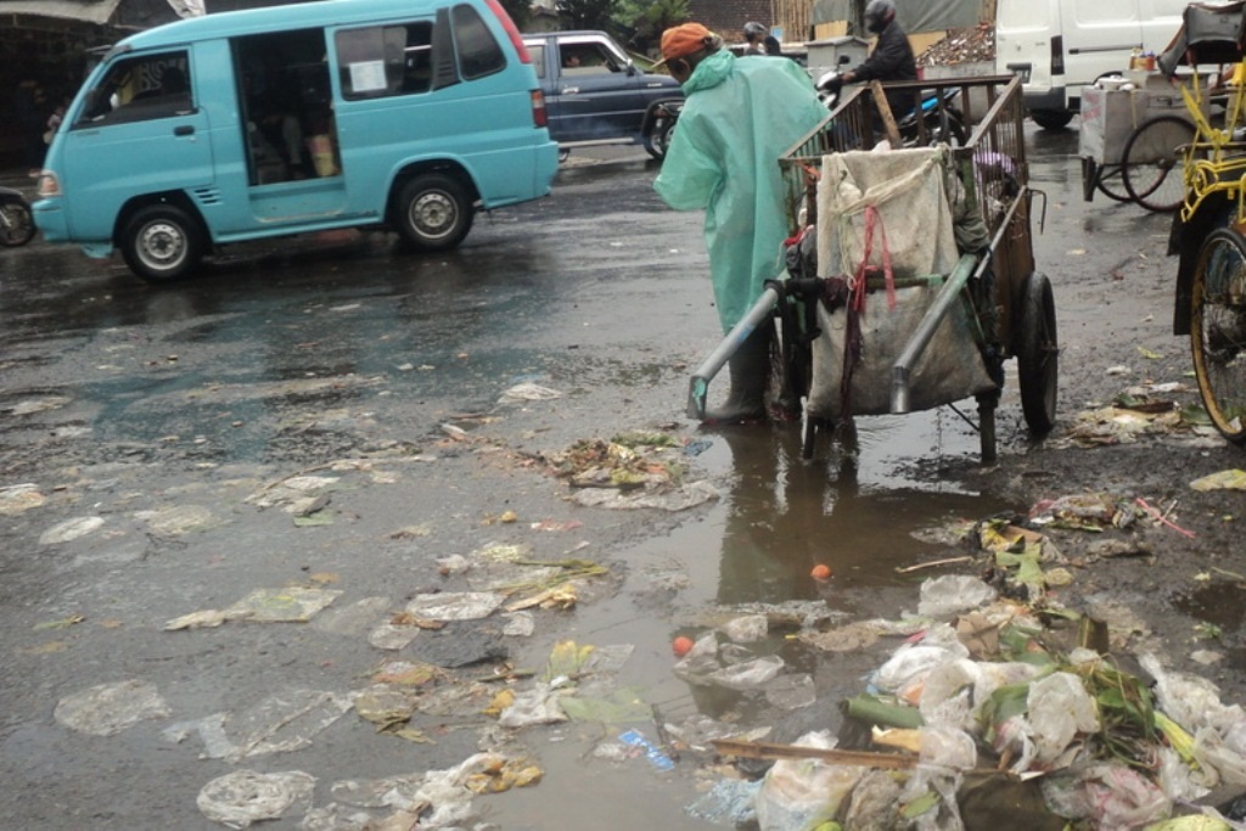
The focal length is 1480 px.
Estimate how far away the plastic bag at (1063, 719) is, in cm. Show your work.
Opposite edges: (1055, 672), (1055, 762)
Actual size ≈ 18.2 cm
Size in the image = 762 - 672 = 90 px
Distance = focal length * actual size / size in the image = 1480 * 18.2 / 90 = 299.3 cm
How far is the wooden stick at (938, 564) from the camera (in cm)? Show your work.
Opposite edges: (895, 571), (972, 556)
Actual size ≈ 25.0 cm
Size in the image = sqrt((972 - 895)^2 + (571 - 556)^2) = 78 px
Distance = focal length * actual size / size in the image = 1480 * 25.0 / 78 = 474.4 cm
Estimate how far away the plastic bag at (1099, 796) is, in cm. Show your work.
Opposite edges: (1044, 799), (1171, 800)
Actual size ≈ 25.1 cm
Size in the image = sqrt((1171 - 1044)^2 + (800 - 799)^2) = 127 px
Distance = focal length * actual size / size in the image = 1480 * 25.1 / 127 = 292.5 cm
